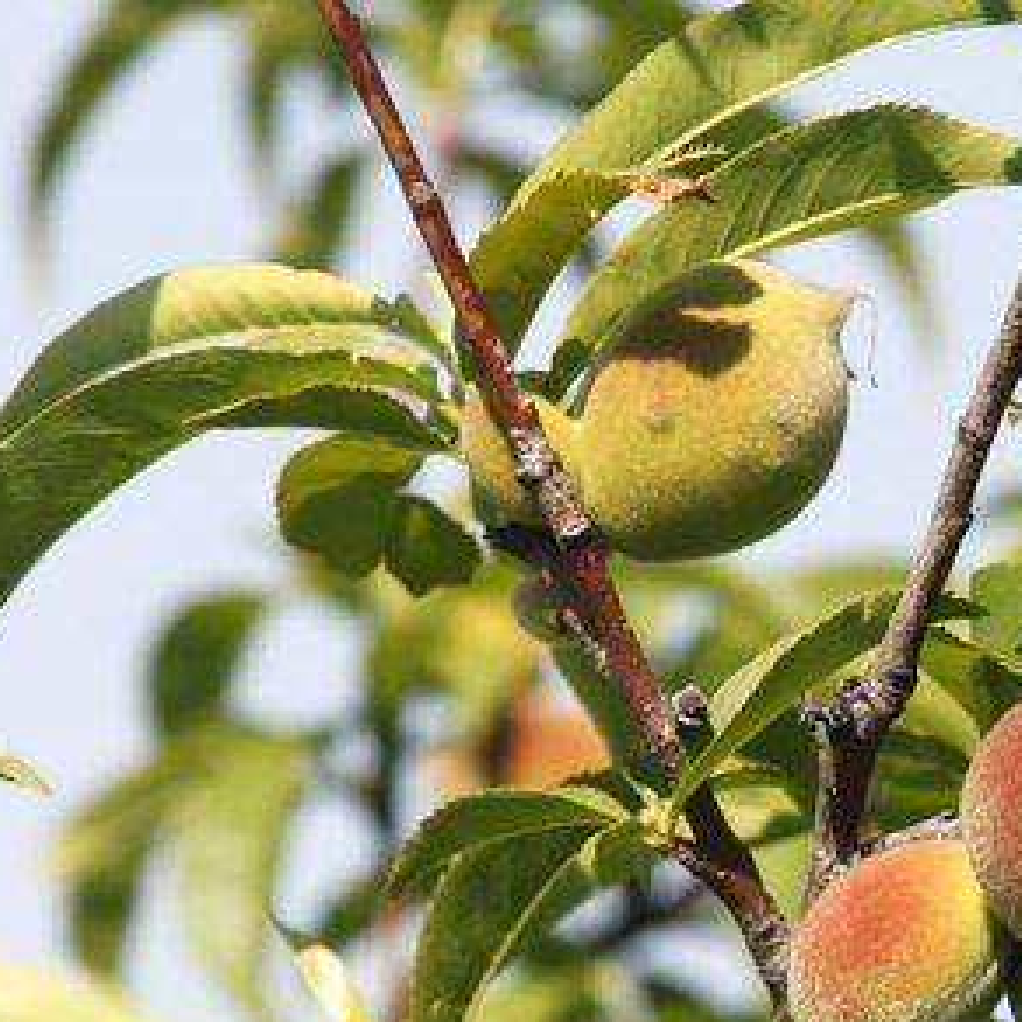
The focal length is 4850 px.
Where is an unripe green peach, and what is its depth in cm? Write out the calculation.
Location: (712, 411)
Opposite edges: (621, 551), (799, 281)
Size in the image = √((799 - 621)² + (551 - 281)²) = 323 px
Physical size ≈ 5.4 cm
Distance from the camera = focal length · physical size / size in the image = 4850 · 5.4 / 323 = 81.1 cm
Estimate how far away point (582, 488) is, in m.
0.821
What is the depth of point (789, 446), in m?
0.814
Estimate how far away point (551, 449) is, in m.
0.819
